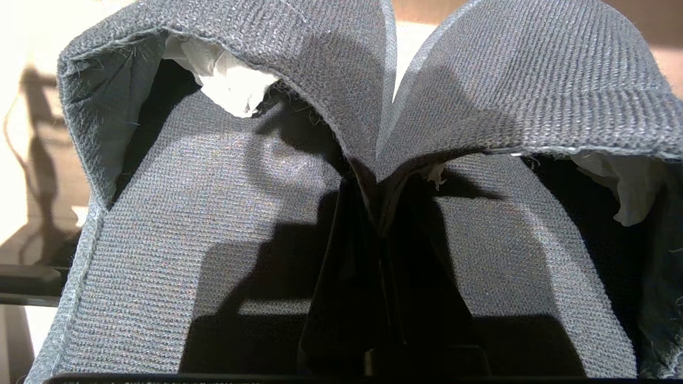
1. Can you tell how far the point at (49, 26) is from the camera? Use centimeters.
47.2 centimeters from the camera.
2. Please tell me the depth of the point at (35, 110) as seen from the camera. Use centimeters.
Around 49.4 centimeters.
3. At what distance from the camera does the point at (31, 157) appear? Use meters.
Roughly 0.507 meters.
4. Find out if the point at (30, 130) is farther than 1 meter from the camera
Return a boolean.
False
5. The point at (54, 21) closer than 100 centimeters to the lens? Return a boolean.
True
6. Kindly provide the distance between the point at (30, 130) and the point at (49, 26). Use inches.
I get 5.9 inches.
